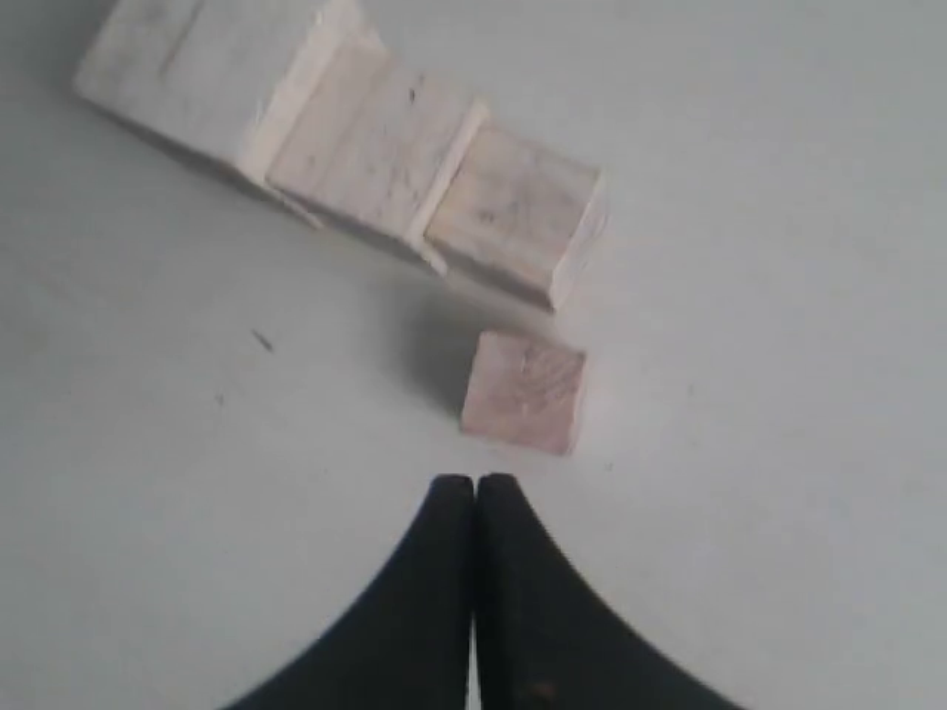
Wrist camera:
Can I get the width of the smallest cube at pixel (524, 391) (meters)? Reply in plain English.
The smallest cube at pixel (524, 391) measures 0.039 m across.
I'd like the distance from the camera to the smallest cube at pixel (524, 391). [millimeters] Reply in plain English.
From where the picture was taken, the smallest cube at pixel (524, 391) is about 250 mm away.
